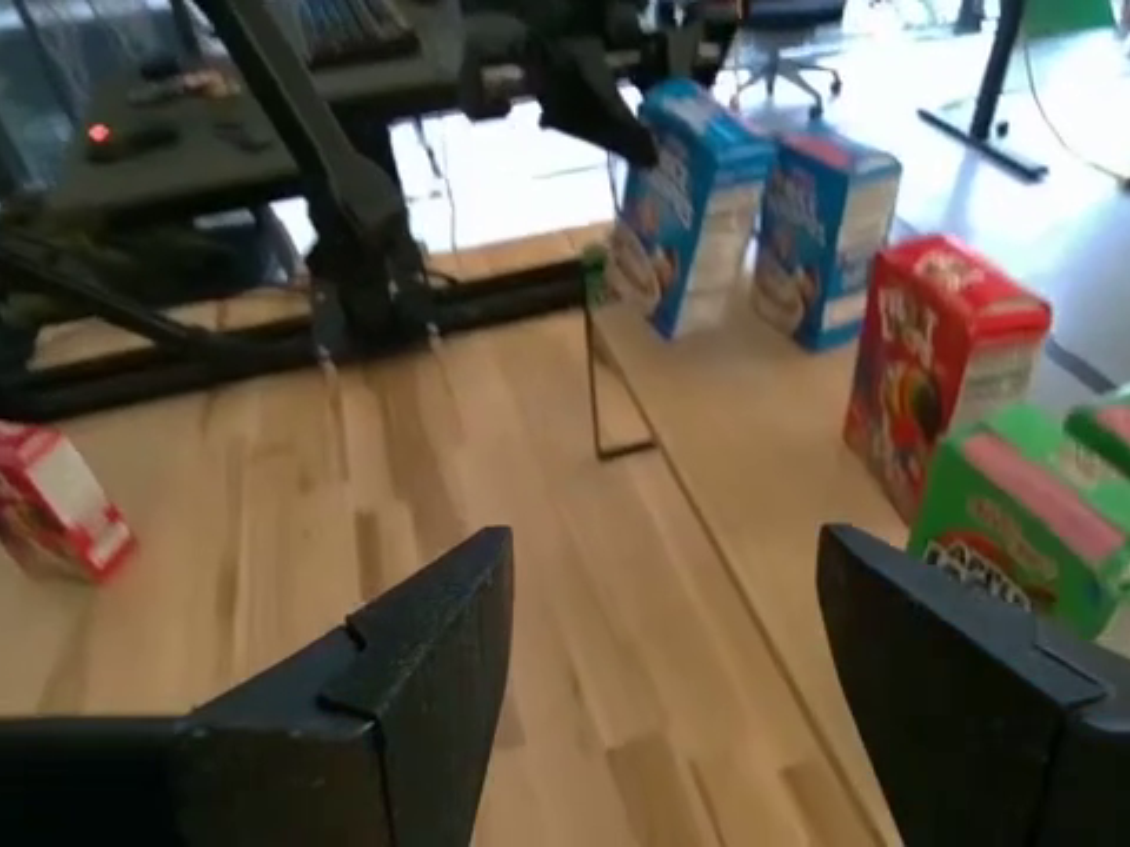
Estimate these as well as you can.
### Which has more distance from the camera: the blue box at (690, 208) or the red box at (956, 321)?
the blue box

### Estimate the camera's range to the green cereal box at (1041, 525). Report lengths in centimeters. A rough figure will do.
about 23 centimeters

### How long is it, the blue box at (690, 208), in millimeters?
about 129 millimeters

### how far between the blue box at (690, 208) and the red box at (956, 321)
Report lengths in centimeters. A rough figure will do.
about 15 centimeters

